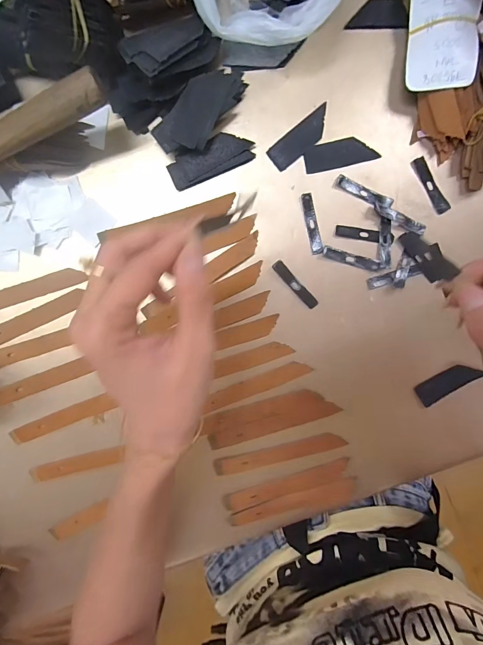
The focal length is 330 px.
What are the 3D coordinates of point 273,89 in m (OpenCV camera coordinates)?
(0.028, -0.204, 0.281)

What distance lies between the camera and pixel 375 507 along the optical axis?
359mm

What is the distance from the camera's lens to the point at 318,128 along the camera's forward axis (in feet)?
0.936

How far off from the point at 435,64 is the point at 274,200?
6.44 inches

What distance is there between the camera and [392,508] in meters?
0.359

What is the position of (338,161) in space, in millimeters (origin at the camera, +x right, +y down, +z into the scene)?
(87, -144, 289)

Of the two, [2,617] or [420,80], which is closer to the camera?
[420,80]

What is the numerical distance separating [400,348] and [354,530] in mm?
200

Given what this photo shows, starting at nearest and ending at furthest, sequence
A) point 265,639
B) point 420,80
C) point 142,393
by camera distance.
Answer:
point 142,393 < point 265,639 < point 420,80

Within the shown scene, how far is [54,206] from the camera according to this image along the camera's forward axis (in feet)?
0.930

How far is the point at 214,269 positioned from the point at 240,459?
0.183m

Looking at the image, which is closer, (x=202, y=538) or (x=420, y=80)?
(x=420, y=80)

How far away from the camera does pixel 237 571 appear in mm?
370

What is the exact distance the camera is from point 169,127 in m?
0.259

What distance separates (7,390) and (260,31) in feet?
1.240

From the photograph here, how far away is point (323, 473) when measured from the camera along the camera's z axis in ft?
1.060

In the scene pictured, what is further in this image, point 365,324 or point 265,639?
point 365,324

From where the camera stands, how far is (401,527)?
1.158 feet

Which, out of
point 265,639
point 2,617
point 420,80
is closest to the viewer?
point 265,639

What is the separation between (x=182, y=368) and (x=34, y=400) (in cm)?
22.9

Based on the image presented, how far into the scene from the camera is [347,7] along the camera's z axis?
273 mm

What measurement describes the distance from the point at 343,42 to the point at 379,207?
0.470ft

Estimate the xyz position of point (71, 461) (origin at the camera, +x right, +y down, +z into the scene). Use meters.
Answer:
(-0.166, 0.136, 0.320)
